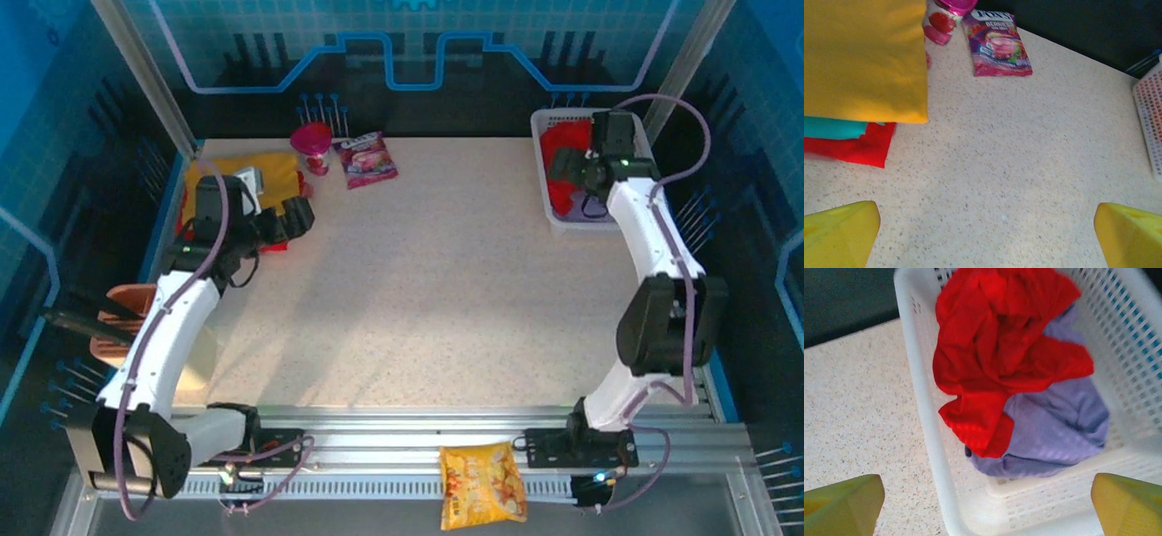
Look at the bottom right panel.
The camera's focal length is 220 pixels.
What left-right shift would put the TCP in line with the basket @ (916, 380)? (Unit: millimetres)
left by 71 mm
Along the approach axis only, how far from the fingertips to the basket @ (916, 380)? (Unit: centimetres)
~14.3 cm
